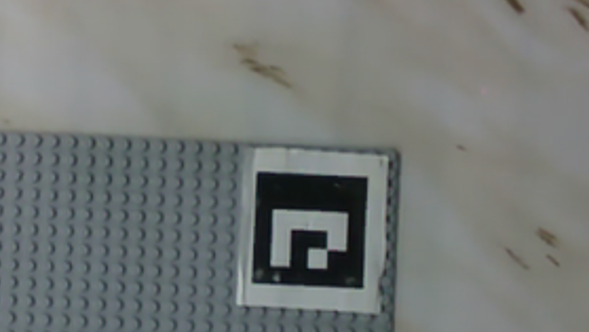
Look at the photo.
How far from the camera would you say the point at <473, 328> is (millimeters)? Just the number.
436
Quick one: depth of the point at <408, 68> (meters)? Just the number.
0.444
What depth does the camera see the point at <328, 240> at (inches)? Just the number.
16.9
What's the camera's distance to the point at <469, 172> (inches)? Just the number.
17.4
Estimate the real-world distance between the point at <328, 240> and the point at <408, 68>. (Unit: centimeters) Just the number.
8.5
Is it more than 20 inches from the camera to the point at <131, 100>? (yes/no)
No.
